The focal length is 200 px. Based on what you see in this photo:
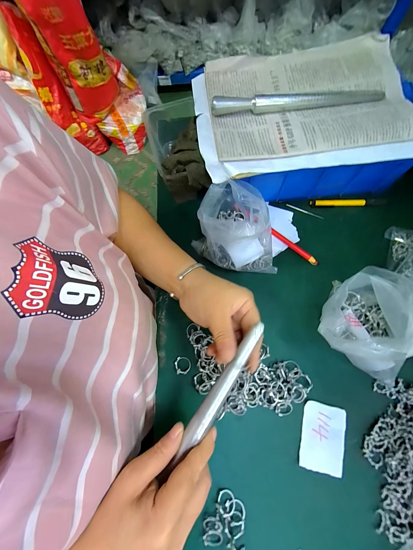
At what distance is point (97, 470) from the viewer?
173mm

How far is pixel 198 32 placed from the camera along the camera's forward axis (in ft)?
4.069

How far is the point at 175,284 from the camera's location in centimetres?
24.7

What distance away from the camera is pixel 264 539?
0.233 m

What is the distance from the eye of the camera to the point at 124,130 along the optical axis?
1.320m

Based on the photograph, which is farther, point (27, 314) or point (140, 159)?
point (140, 159)

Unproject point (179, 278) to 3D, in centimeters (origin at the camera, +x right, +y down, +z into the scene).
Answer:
(-3.1, 0.4, 24.0)

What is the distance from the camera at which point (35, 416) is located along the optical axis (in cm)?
13.4

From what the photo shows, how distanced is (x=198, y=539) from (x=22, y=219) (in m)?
0.365

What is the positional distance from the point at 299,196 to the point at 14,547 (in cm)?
47.2

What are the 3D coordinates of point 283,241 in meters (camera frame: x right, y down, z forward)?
(0.126, -0.055, 0.334)

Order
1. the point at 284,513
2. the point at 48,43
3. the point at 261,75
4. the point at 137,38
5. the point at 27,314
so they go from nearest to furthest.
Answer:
the point at 27,314 → the point at 284,513 → the point at 261,75 → the point at 48,43 → the point at 137,38

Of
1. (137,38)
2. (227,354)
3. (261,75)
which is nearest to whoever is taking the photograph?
(227,354)

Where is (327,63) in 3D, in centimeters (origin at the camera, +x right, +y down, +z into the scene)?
(18.0, -31.4, 30.3)

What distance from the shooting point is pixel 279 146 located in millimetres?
277

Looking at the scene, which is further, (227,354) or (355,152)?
(355,152)

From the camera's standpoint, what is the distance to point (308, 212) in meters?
0.347

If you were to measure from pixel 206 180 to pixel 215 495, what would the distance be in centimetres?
42.2

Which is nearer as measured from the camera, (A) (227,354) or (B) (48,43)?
(A) (227,354)

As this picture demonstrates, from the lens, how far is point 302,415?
26.7 cm

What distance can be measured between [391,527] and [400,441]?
0.292ft

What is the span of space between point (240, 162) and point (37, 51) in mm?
1734

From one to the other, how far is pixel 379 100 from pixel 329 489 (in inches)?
20.04
